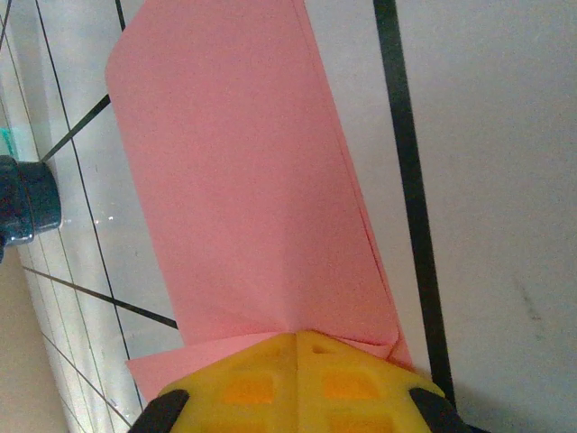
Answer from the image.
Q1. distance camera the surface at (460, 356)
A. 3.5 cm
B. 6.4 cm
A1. B

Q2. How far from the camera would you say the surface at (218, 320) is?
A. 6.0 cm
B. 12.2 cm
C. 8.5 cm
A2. B

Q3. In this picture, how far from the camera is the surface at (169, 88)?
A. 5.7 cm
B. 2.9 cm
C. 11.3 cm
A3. C

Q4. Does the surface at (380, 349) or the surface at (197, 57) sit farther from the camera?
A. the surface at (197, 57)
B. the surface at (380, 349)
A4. A

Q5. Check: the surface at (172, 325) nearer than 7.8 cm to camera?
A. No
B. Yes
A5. A

